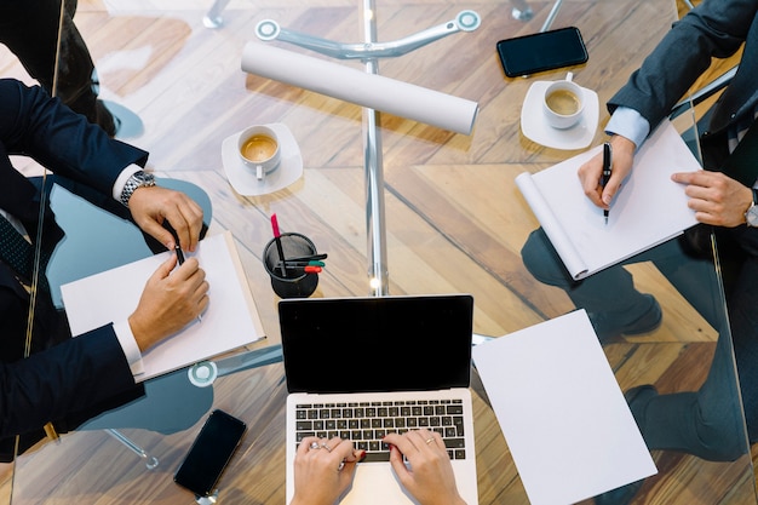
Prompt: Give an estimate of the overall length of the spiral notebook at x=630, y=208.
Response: approximately 1 ft

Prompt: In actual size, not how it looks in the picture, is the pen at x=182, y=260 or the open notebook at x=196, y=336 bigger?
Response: the open notebook

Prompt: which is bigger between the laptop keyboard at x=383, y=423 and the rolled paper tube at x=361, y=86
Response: the rolled paper tube

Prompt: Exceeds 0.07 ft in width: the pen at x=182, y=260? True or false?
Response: false

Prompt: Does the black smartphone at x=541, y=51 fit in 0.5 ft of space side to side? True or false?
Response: true

